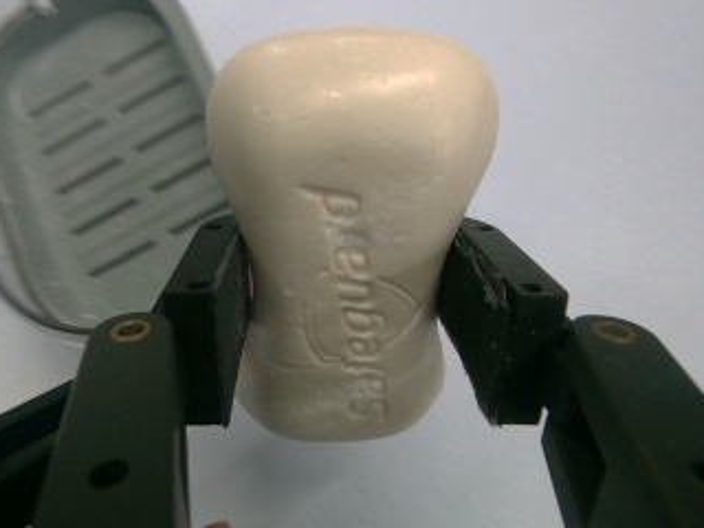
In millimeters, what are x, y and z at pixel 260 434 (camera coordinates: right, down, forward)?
(-33, 62, 171)

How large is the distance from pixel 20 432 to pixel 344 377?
56mm

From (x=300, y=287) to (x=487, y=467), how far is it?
13.2 centimetres

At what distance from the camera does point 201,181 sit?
0.154 m

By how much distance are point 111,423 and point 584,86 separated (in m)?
0.252

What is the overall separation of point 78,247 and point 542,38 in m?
0.229

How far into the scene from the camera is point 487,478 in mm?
182

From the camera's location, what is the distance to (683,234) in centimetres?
22.7

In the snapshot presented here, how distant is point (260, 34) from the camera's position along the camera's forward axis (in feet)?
0.698

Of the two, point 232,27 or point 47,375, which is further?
point 232,27

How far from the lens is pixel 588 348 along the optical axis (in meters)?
0.071

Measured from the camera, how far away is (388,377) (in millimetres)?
99

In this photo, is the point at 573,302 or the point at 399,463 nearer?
the point at 399,463

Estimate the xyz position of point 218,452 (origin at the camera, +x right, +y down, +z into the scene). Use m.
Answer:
(-0.048, 0.067, 0.167)

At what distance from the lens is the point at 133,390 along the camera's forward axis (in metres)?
0.059

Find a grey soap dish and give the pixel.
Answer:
[56, 179]

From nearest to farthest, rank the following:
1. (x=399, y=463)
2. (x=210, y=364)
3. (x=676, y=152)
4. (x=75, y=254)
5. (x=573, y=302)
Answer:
(x=210, y=364), (x=75, y=254), (x=399, y=463), (x=573, y=302), (x=676, y=152)

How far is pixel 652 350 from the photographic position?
71 millimetres
